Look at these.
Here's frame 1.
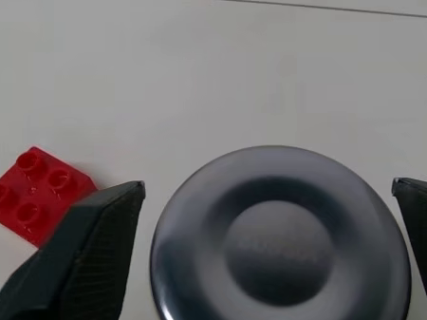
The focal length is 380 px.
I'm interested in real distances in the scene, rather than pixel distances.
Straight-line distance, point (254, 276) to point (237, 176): 2.2 cm.
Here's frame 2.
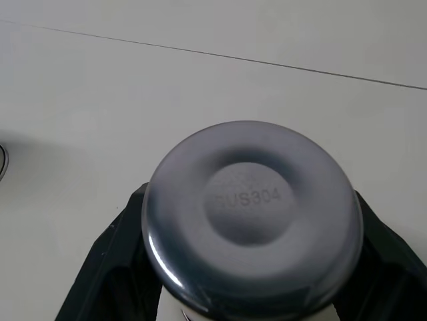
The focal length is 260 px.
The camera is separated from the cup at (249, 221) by 5.9 cm.
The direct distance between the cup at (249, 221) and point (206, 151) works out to 2.0 cm.
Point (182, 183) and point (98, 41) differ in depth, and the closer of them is point (182, 183).
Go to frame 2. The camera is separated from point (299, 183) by 6.3 cm.
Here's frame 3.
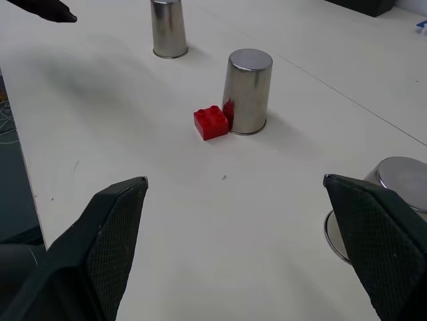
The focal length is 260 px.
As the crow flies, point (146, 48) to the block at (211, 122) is 23.5 cm.
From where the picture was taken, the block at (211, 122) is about 29.0 cm away.
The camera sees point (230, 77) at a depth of 27.0 cm.
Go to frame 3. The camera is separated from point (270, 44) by 46.1 cm.
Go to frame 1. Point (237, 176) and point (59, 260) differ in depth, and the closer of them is point (59, 260).
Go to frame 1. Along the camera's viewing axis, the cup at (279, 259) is 7.4 cm out.
